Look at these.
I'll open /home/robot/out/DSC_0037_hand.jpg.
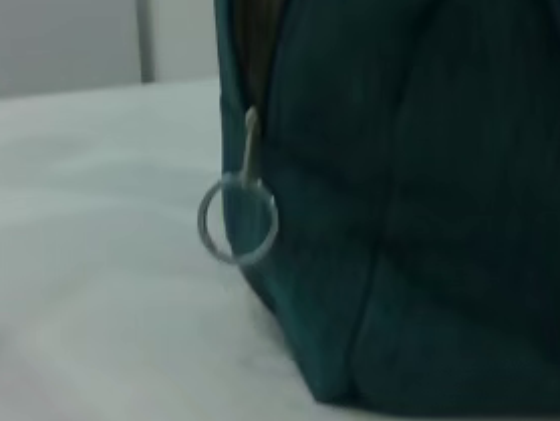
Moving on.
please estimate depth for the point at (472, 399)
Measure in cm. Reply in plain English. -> The camera sees the point at (472, 399) at a depth of 39.9 centimetres.
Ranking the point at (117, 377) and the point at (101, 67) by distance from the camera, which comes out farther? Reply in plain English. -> In terms of distance to the camera, between the point at (117, 377) and the point at (101, 67) the larger belongs to the point at (101, 67).
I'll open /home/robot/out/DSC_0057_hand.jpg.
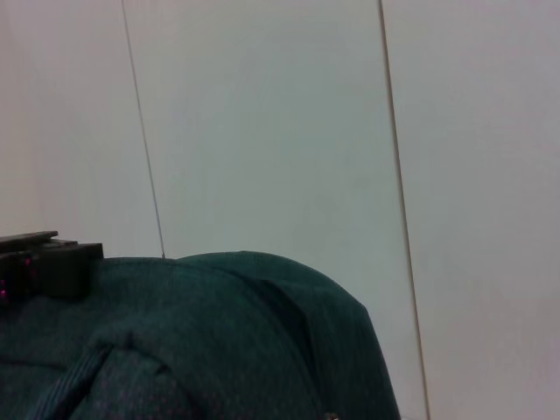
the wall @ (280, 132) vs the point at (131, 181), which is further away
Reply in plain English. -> Between the wall @ (280, 132) and the point at (131, 181), the greater distance from the camera belongs to the point at (131, 181).
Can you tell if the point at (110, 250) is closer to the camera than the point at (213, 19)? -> No.
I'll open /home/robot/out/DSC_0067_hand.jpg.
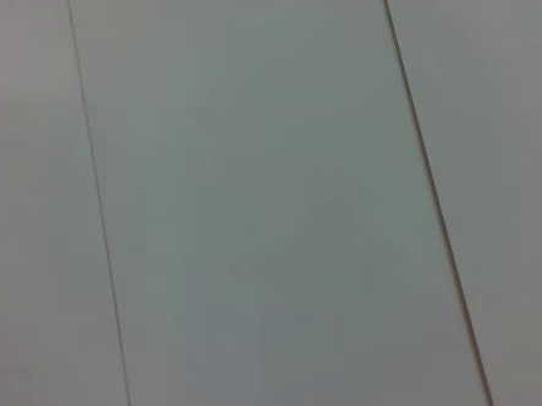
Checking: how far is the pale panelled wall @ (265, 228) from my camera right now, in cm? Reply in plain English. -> The pale panelled wall @ (265, 228) sits 62.0 centimetres from the camera.
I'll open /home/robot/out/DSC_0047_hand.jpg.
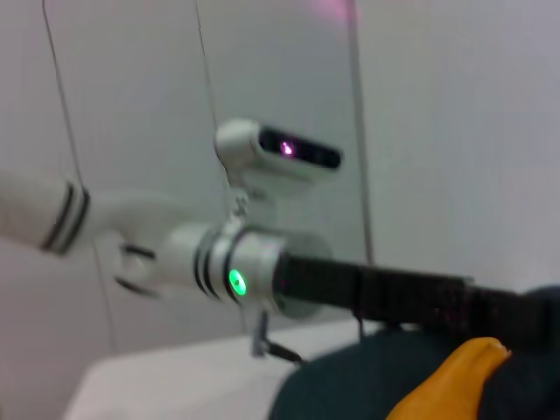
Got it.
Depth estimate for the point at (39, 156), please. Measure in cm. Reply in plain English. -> Measured from the camera, the point at (39, 156) is 121.1 centimetres away.
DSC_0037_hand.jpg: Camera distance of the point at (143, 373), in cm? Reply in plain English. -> The point at (143, 373) is at a depth of 44.1 centimetres.
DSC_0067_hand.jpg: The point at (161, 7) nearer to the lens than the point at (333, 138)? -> No.
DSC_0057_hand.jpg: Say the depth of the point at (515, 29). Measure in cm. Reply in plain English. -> The range from the camera to the point at (515, 29) is 38.6 centimetres.
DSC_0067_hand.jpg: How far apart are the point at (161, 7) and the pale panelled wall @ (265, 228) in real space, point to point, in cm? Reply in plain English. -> The actual distance between the point at (161, 7) and the pale panelled wall @ (265, 228) is close to 24.7 centimetres.
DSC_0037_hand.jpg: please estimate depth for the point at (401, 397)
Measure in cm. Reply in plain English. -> The distance from the camera to the point at (401, 397) is 40.2 centimetres.
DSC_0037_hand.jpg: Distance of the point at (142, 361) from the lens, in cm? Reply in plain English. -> The camera depth at the point at (142, 361) is 45.0 centimetres.
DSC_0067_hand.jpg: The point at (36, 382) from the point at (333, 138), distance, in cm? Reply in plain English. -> As the crow flies, the point at (36, 382) to the point at (333, 138) is 48.8 centimetres.
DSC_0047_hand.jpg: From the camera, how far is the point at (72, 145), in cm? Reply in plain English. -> The range from the camera to the point at (72, 145) is 121.6 centimetres.
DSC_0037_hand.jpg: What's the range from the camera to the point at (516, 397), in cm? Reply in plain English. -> The point at (516, 397) has a depth from the camera of 39.6 centimetres.
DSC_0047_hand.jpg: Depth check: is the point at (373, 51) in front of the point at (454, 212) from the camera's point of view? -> No.
